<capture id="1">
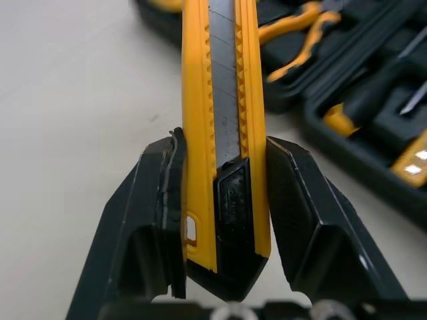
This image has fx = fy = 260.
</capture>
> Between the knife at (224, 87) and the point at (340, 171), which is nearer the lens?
knife at (224, 87)
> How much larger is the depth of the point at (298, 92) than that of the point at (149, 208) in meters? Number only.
0.141
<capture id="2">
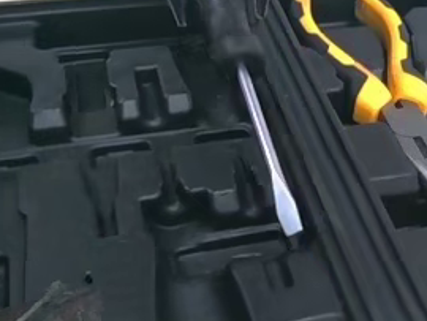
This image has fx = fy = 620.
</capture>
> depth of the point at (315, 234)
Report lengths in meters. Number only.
0.211
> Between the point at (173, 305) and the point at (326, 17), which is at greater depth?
point at (326, 17)
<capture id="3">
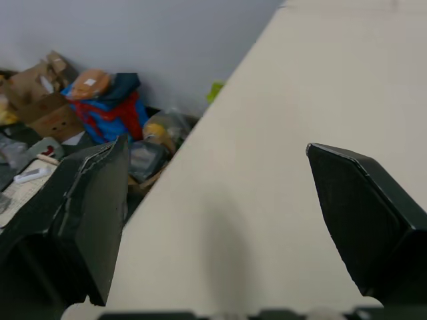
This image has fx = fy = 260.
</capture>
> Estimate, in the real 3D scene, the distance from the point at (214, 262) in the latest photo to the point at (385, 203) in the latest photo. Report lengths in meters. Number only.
0.108
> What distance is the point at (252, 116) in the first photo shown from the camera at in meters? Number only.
0.095
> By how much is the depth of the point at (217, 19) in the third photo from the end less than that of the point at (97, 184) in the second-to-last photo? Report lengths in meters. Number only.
0.137
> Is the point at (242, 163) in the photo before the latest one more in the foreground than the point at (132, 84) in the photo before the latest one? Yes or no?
yes
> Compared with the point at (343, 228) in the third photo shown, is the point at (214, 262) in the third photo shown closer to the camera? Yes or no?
no
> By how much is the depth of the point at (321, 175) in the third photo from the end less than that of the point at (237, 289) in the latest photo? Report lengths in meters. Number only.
0.070
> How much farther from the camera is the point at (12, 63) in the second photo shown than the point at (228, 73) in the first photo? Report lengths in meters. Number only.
0.188
